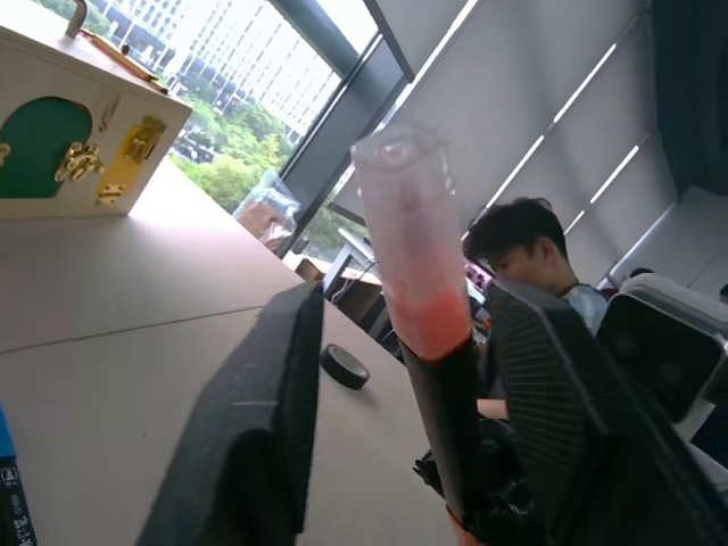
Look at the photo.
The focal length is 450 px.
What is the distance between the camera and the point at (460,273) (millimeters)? 94
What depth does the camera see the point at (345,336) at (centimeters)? 62.0
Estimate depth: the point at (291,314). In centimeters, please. 8.1
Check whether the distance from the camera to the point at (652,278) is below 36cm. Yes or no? Yes.
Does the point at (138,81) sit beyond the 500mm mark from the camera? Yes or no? No.
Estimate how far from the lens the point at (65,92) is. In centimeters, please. 30.4
